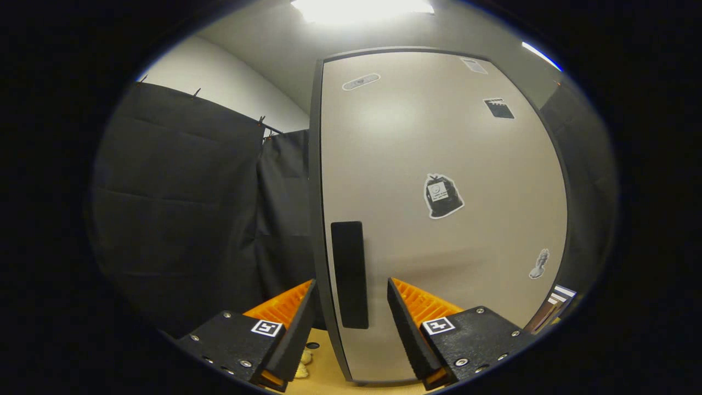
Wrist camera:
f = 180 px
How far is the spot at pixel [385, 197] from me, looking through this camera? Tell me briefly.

Looks like 180 millimetres.

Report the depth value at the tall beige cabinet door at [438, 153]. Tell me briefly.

About 170 millimetres from the camera.

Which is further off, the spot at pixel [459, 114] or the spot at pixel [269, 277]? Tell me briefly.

The spot at pixel [269, 277] is the more distant one.

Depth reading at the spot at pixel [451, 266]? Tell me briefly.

It's about 155 millimetres away.

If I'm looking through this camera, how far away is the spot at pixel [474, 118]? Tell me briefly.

Close to 160 millimetres.

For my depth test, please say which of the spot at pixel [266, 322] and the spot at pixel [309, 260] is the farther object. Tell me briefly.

The spot at pixel [309, 260] is deeper.

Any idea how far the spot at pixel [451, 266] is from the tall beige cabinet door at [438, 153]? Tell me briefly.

It comes to 136 millimetres.

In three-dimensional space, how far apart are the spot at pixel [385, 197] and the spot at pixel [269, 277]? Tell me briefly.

~1013 millimetres

